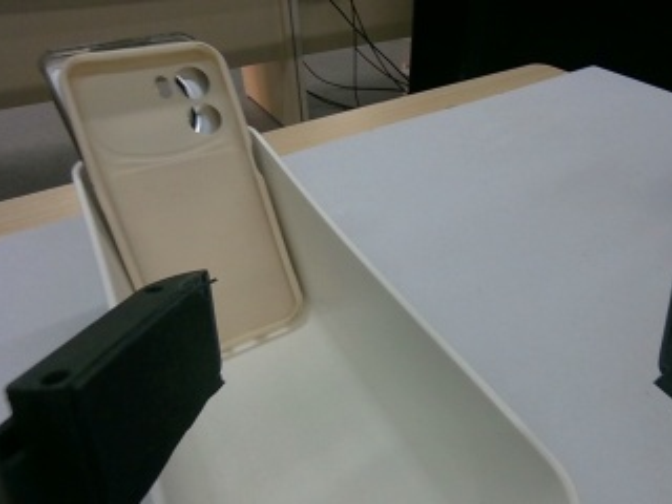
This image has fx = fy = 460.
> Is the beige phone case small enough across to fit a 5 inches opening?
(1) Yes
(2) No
(1)
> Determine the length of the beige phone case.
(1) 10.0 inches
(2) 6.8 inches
(2)
